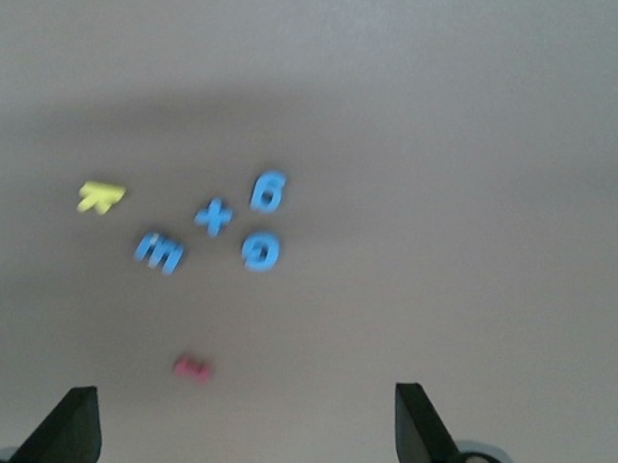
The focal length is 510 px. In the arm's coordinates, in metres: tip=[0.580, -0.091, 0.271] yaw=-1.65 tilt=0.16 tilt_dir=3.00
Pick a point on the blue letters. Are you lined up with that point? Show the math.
Blue letters: at (214, 216)
Where the gripper would land: (266, 192)
Gap right in the picture ≈ -0.046 m
Gap up in the picture ≈ -0.020 m
Picture right, in the arm's axes = (cos(yaw), sin(yaw)) = (cos(-1.65), sin(-1.65)) = (-0.079, -0.997)
Picture up, in the arm's axes = (-sin(yaw), cos(yaw)) = (0.997, -0.079)
Move = gap right × picture right + gap up × picture up = -0.046 × (-0.079, -0.997) + (-0.020) × (0.997, -0.079) = (-0.016, 0.047) m
New position = tip + move = (0.580, -0.091) + (-0.016, 0.047) = (0.564, -0.044) m
Length of the move = √((-0.016)² + 0.047²) = 0.050 m
Lined up (within 0.02 m)? 0.050 ≥ 0.02, so no
